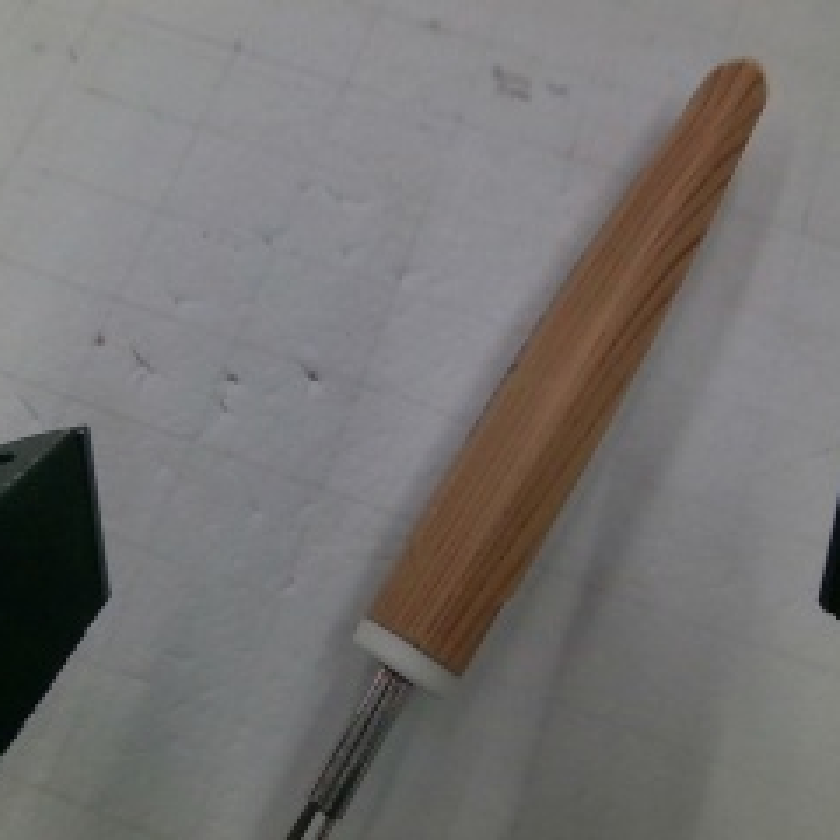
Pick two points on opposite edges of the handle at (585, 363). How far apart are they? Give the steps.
Real size ≈ 1.7 cm
Edges: (534, 334), (626, 386)
Size in the image = sqrt((626 - 534)^2 + (386 - 334)^2) = 106 px
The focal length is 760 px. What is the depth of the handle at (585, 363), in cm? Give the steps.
Distance = focal length * real size / size in the image = 760 * 1.7 / 106 = 12.2 cm
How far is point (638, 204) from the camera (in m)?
0.131
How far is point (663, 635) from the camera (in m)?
0.128
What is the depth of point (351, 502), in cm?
13.2
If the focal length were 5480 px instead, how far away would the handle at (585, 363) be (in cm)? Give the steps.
Distance = focal length * real size / size in the image = 5480 * 1.7 / 106 = 87.9 cm
